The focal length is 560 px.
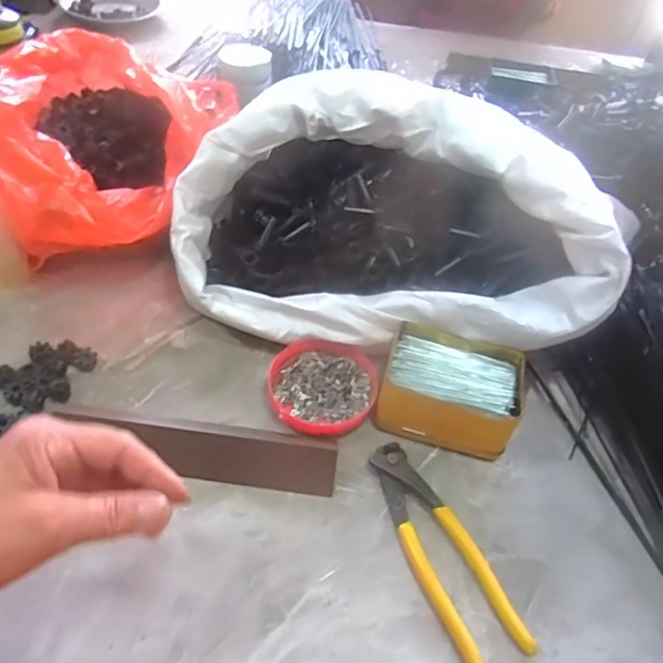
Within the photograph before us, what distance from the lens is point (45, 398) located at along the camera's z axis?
451 mm

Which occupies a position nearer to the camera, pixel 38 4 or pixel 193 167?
pixel 193 167

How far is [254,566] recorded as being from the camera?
38.5 centimetres

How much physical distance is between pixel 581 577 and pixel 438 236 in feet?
0.984

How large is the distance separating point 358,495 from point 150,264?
334 mm

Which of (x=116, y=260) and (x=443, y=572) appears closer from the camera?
(x=443, y=572)

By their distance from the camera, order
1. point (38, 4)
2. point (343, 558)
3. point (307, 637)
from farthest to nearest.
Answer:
point (38, 4), point (343, 558), point (307, 637)

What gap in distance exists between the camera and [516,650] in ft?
1.195

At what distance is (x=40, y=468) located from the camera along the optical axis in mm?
271

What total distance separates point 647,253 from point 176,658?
1.986 ft

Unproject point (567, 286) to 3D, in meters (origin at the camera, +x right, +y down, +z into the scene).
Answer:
(0.183, -0.035, 0.433)

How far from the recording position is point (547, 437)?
1.571 feet

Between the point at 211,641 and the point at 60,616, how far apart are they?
0.097 m

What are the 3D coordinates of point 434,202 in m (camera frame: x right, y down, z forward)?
(0.100, -0.125, 0.541)

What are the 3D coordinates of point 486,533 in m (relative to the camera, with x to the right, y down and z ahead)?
(0.116, 0.151, 0.420)

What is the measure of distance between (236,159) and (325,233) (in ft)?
0.363

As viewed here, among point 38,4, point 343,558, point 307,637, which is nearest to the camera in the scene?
point 307,637

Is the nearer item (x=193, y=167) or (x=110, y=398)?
(x=110, y=398)

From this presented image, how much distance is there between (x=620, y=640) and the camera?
14.81 inches

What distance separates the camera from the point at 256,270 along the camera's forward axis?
1.770 feet

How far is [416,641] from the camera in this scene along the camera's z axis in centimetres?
36.0

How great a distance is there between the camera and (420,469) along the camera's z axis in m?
0.452

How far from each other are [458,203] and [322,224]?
134 mm
